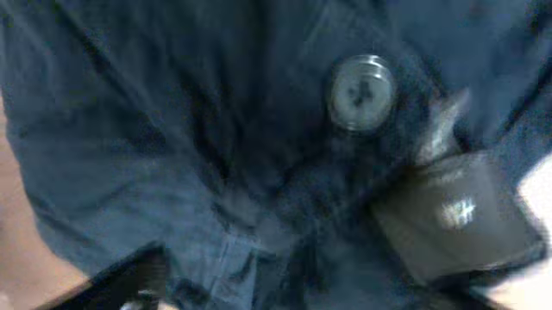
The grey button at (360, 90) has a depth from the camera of 0.12 m.
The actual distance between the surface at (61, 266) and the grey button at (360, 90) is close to 0.50 m.
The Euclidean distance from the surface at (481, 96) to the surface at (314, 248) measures 0.10 m.
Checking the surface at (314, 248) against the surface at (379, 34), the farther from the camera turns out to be the surface at (314, 248).
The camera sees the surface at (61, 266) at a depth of 0.41 m.
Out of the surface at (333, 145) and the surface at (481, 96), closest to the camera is the surface at (481, 96).
